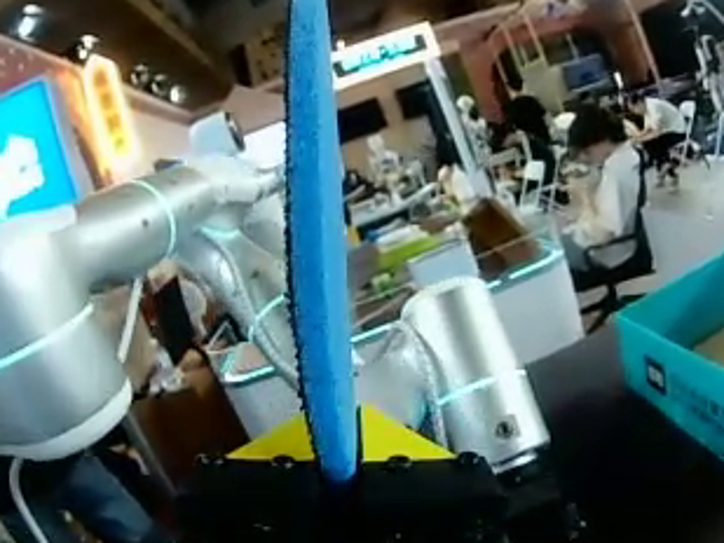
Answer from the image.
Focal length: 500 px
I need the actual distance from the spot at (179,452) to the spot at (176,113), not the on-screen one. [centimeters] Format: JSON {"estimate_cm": 617}
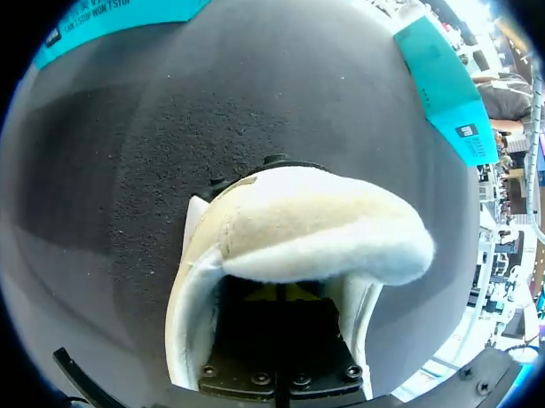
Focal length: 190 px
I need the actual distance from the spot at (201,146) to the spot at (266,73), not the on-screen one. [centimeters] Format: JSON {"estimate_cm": 10}
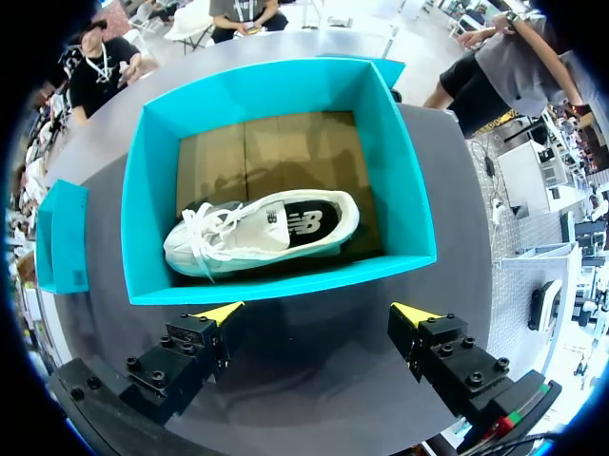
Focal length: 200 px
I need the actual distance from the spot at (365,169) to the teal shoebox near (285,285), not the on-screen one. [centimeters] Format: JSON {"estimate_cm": 25}
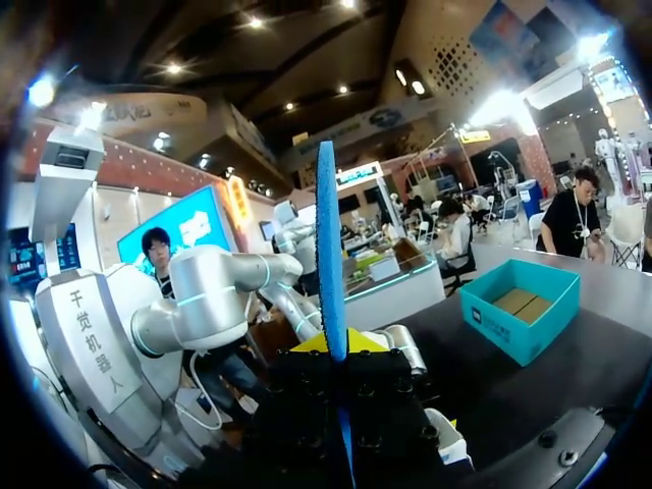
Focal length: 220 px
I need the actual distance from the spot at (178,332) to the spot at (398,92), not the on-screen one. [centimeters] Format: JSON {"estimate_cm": 731}
